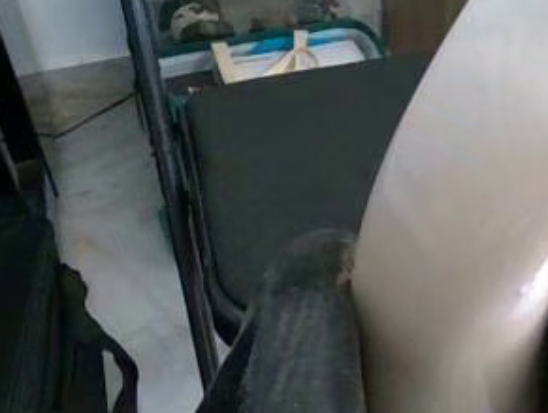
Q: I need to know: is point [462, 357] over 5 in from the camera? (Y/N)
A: N
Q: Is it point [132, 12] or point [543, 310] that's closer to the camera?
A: point [543, 310]
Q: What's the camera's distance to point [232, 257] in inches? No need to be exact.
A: 24
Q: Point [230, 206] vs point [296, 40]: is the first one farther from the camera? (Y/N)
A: N
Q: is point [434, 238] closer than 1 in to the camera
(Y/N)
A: N
